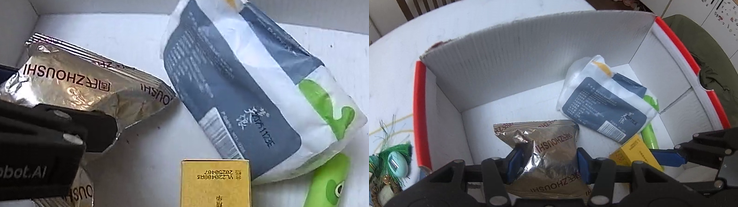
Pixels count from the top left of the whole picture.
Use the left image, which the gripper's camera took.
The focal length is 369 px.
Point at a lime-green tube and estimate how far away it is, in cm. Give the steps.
Location: (320, 200)
Opposite edges: (308, 191), (339, 200)
Size in pixels = sqrt((339 - 308)^2 + (200 - 191)^2) = 32 px
Real size ≈ 1.6 cm
Depth = focal length * real size / size in pixels = 369 * 1.6 / 32 = 18.4 cm
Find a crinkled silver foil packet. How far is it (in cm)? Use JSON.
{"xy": [82, 91], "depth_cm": 16.7}
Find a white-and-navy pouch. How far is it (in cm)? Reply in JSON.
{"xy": [248, 81], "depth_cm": 16.8}
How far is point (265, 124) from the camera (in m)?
0.171
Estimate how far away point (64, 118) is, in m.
0.125
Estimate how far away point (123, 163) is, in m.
0.209
